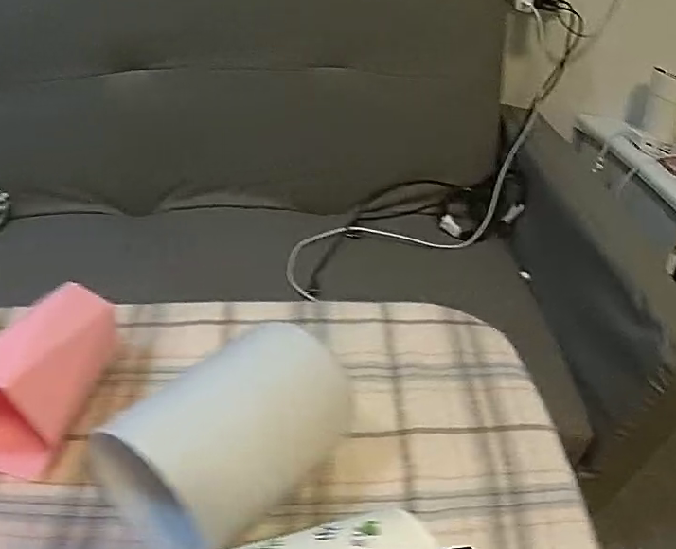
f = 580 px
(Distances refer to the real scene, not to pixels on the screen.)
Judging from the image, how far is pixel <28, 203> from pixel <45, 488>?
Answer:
about 30.3 inches
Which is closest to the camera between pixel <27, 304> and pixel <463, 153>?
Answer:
pixel <27, 304>
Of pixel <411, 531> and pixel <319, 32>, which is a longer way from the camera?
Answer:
pixel <319, 32>
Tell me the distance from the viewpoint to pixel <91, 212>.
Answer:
about 35.2 inches
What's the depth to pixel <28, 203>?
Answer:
about 34.4 inches
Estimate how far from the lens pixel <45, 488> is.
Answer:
about 9.4 inches
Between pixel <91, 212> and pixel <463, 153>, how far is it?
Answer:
about 24.2 inches
